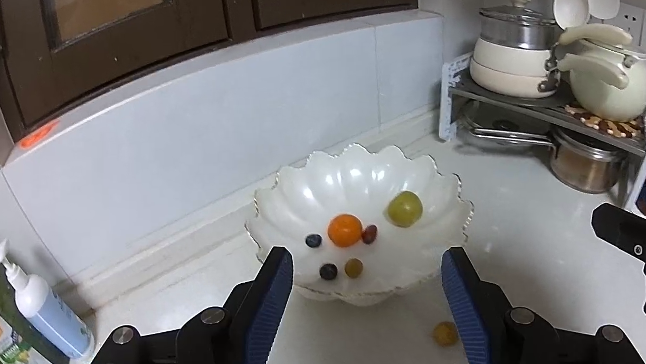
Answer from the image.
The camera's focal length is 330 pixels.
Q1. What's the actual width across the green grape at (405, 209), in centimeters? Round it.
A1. Approx. 5 centimeters

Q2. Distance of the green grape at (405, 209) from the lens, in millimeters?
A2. Approx. 429 millimeters

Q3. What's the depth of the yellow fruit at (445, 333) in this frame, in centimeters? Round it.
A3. Approx. 30 centimeters

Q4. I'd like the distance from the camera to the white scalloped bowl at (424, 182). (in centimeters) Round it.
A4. Approx. 48 centimeters

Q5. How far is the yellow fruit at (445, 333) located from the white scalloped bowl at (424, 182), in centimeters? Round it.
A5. Approx. 23 centimeters

